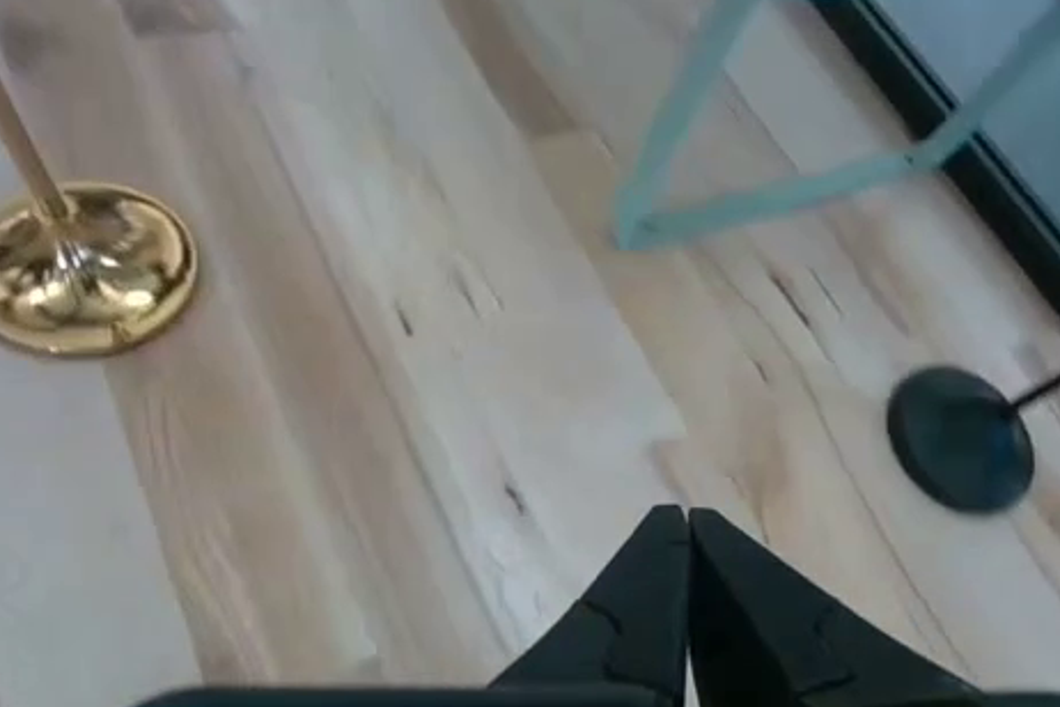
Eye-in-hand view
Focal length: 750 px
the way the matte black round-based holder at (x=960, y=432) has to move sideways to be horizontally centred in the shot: left.
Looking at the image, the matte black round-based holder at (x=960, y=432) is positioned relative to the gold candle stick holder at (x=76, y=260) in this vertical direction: down.
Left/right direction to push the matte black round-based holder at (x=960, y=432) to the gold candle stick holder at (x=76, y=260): left.
